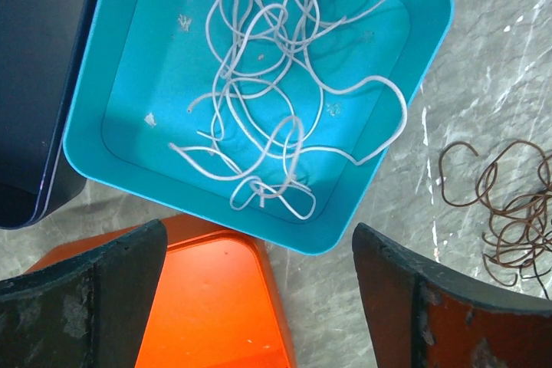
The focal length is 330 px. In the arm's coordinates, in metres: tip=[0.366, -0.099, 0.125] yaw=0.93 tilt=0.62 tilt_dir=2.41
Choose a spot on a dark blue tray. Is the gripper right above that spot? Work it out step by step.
Dark blue tray: pixel (16, 40)
Going straight down, the gripper lands at: (255, 168)
Offset right in the image ≈ -0.163 m
Offset up in the image ≈ 0.090 m
Image right, in the arm's axes = (cos(yaw), sin(yaw)) = (cos(0.93), sin(0.93)) = (0.598, 0.802)
Image up, in the arm's axes = (-sin(yaw), cos(yaw)) = (-0.802, 0.598)
Move = offset right × image right + offset up × image up = -0.163 × (0.598, 0.802) + 0.090 × (-0.802, 0.598) = (-0.170, -0.077) m
Goal = tip + move = (0.366, -0.099) + (-0.170, -0.077) = (0.196, -0.176) m
Length of the move = √((-0.170)² + (-0.077)²) = 0.187 m
Lined up (within 0.02 m)? 0.187 ≥ 0.02, so no
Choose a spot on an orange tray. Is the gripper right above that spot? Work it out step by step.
Orange tray: pixel (217, 327)
Going straight down, the gripper lands at: (255, 168)
Offset right in the image ≈ -0.034 m
Offset up in the image ≈ -0.153 m
Image right, in the arm's axes = (cos(yaw), sin(yaw)) = (cos(0.93), sin(0.93)) = (0.598, 0.802)
Image up, in the arm's axes = (-sin(yaw), cos(yaw)) = (-0.802, 0.598)
Move = offset right × image right + offset up × image up = -0.034 × (0.598, 0.802) + (-0.153) × (-0.802, 0.598) = (0.102, -0.119) m
Goal = tip + move = (0.366, -0.099) + (0.102, -0.119) = (0.468, -0.218) m
Length of the move = √(0.102² + (-0.119)²) = 0.157 m
Lined up (within 0.02 m)? 0.157 ≥ 0.02, so no
